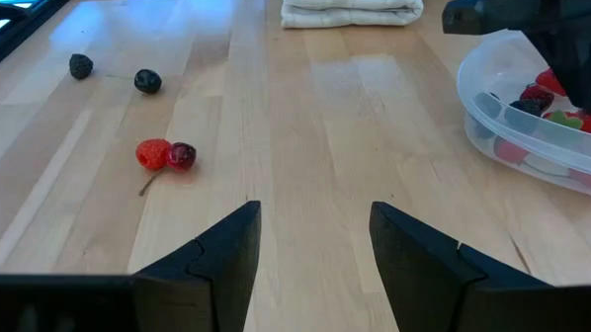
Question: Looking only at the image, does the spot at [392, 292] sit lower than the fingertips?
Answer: Yes.

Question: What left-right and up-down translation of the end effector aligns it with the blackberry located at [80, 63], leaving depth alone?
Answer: Shift it 238 millimetres left and 36 millimetres up.

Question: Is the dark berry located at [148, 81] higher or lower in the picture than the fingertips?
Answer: The dark berry located at [148, 81] is higher in the picture.

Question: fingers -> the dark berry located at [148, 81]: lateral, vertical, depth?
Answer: It needs 149 millimetres left, 21 millimetres up and 225 millimetres forward.

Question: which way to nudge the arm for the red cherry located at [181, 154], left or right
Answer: That's left.

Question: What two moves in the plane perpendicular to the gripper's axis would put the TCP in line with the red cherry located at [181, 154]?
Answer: To center the red cherry located at [181, 154] on the tool axis, the gripper moves 91 millimetres left and 23 millimetres down.

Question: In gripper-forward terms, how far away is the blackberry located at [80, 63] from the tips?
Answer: Roughly 264 millimetres.

